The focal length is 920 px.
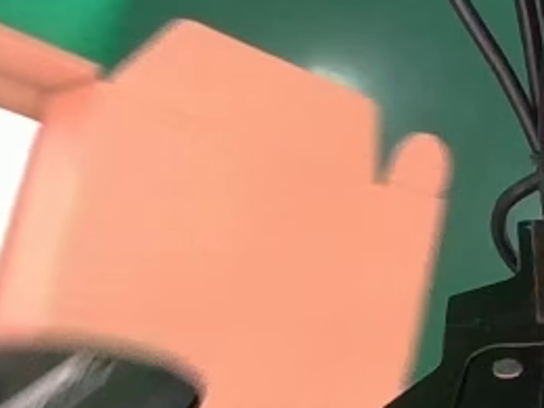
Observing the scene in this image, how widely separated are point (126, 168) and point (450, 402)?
41.7 cm

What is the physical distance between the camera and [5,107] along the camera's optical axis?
521mm

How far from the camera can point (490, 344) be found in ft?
0.388

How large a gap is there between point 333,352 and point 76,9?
0.807 feet

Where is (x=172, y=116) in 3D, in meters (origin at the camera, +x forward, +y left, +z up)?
(0.529, 0.050, 0.047)

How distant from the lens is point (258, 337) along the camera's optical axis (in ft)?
1.769

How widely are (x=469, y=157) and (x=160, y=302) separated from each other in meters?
0.348

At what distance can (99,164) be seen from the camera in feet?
1.664

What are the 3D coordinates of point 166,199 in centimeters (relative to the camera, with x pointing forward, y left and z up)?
(52.0, 5.2, 0.2)

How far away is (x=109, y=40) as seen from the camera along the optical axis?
0.576 m

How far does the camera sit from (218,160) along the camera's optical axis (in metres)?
0.538

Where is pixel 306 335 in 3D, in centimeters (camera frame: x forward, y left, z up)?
(55.8, -2.2, -7.9)

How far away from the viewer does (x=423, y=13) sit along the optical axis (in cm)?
73.7

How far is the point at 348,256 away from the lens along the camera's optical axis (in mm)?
583

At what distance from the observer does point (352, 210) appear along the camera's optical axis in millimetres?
588
